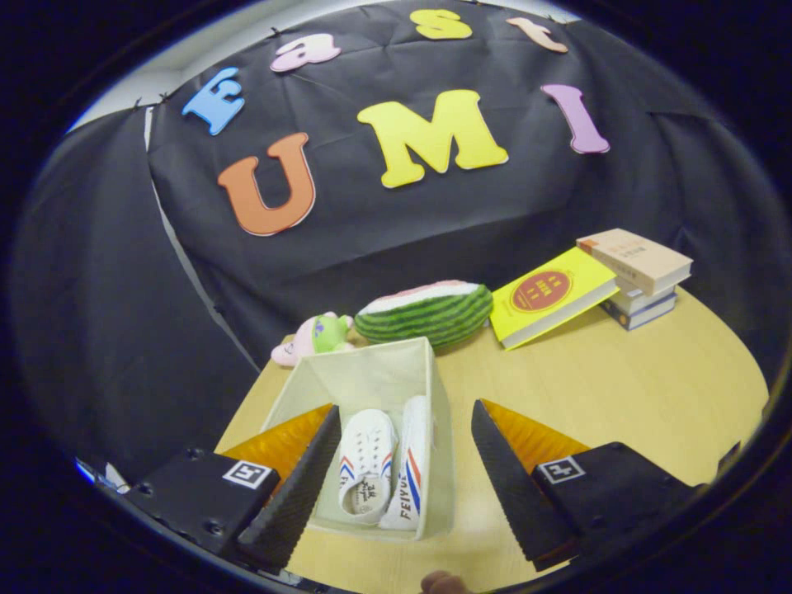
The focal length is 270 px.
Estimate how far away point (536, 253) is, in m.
0.715
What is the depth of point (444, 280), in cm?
77.5
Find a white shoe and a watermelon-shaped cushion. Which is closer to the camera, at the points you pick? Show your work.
White shoe: at (370, 440), depth: about 30.5 cm
Watermelon-shaped cushion: at (440, 310), depth: about 49.0 cm
Compare the depths: 30.5 < 49.0
Closer: white shoe
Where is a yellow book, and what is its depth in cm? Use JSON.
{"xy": [539, 302], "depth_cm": 49.3}
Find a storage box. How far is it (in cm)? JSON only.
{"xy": [374, 376], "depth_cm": 35.6}
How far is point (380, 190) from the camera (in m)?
0.669
